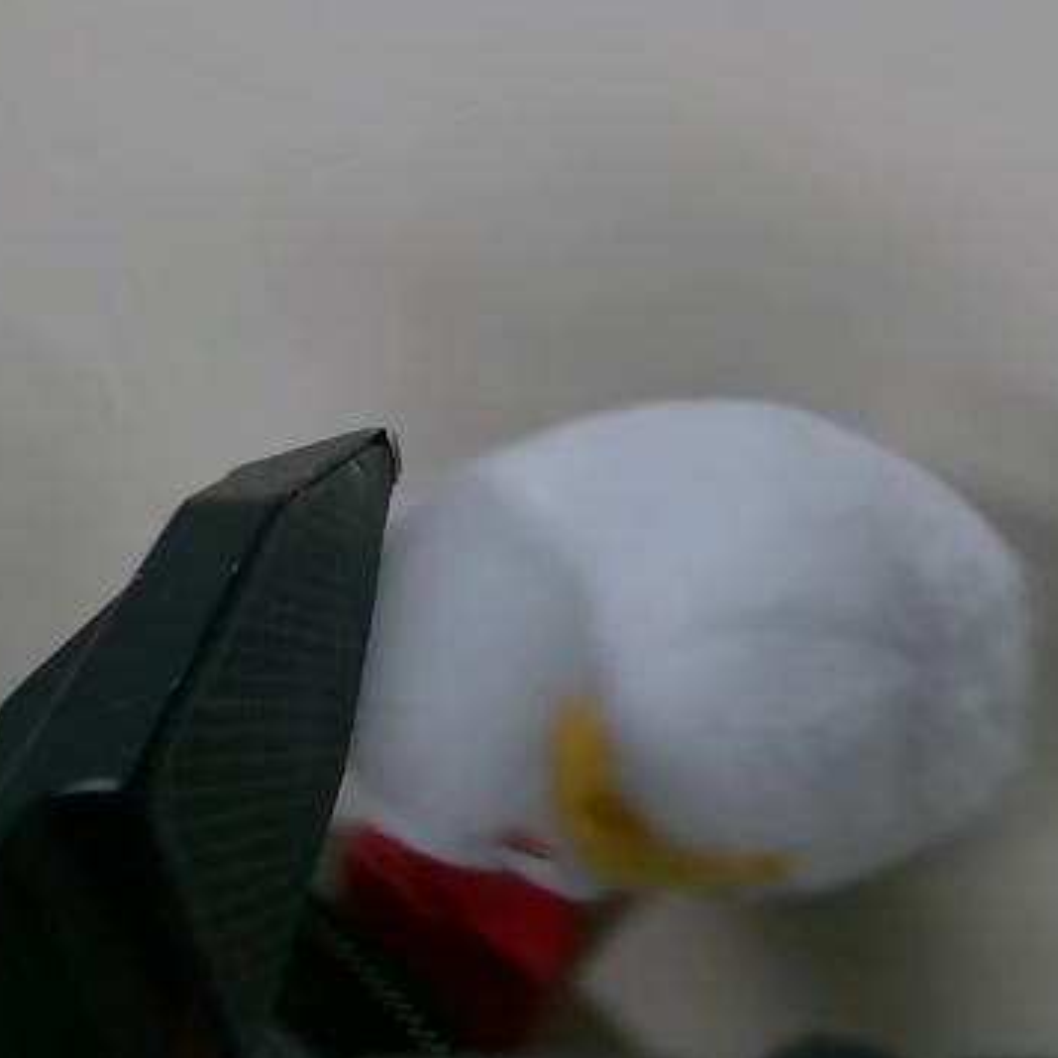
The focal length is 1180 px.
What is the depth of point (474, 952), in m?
0.108
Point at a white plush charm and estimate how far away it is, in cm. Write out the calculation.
Location: (711, 631)
Opposite edges: (690, 402), (690, 893)
Span in the image = 893 - 402 = 491 px
Real span ≈ 4.4 cm
Depth = focal length × real span / span in the image = 1180 × 4.4 / 491 = 10.6 cm
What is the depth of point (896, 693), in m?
0.100
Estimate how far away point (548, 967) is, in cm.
11.1
